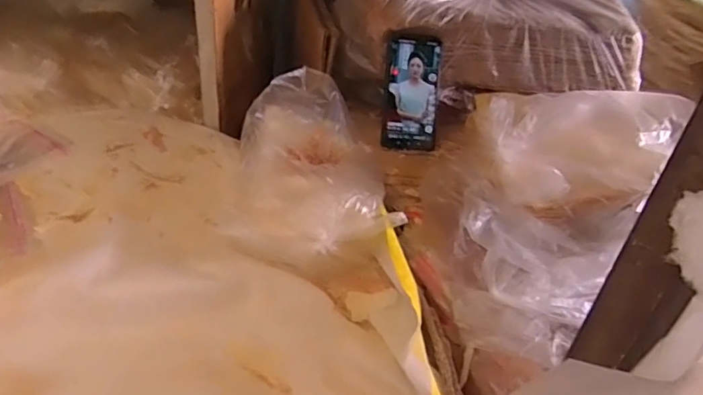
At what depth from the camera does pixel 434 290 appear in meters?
0.539

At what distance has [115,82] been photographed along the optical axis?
863mm

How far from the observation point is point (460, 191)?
0.643 meters

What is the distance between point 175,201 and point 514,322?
411mm

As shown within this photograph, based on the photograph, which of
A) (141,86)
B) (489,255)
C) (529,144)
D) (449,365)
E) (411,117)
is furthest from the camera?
(141,86)

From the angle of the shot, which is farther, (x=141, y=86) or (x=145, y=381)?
(x=141, y=86)

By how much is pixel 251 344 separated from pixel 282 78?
1.207ft

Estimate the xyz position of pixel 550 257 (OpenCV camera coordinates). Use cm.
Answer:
(20.5, 6.2, 54.6)

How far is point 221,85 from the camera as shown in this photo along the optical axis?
0.786 metres

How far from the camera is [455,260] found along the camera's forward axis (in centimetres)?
53.9

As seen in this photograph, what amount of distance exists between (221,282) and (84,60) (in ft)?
1.770

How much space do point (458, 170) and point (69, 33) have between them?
0.698 metres

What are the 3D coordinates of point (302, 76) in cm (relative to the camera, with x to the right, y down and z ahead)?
(-6.8, -16.7, 72.8)

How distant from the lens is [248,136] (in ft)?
2.308

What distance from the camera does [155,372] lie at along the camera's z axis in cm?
46.6

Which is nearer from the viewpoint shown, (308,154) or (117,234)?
(117,234)

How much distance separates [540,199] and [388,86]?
268mm

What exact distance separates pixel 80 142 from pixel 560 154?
63.5 centimetres

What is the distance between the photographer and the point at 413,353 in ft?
1.409

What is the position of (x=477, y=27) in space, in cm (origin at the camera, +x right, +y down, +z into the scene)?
(17.4, -23.5, 73.3)

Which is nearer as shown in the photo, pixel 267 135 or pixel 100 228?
pixel 100 228

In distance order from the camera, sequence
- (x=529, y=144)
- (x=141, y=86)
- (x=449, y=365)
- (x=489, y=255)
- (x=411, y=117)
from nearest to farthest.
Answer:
(x=449, y=365) → (x=489, y=255) → (x=529, y=144) → (x=411, y=117) → (x=141, y=86)

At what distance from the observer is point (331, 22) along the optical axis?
30.78 inches
